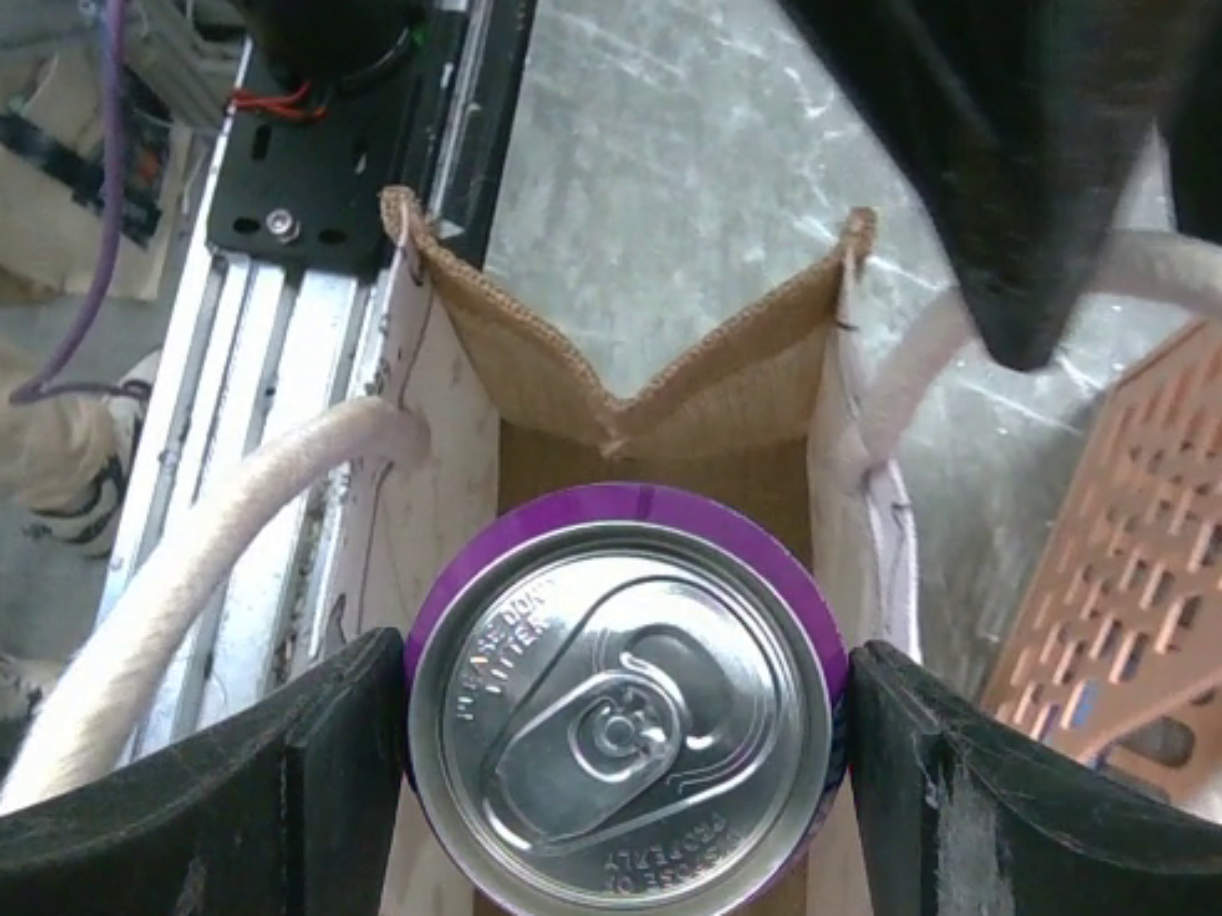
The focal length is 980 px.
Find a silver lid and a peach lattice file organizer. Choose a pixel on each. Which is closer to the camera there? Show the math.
Silver lid: pixel (623, 718), depth ≈ 12.4 cm
Peach lattice file organizer: pixel (1210, 543), depth ≈ 22.5 cm
Compare the depths: 12.4 < 22.5
Closer: silver lid
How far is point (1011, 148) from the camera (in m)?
0.114
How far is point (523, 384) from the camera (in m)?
0.278
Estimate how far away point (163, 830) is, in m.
0.071
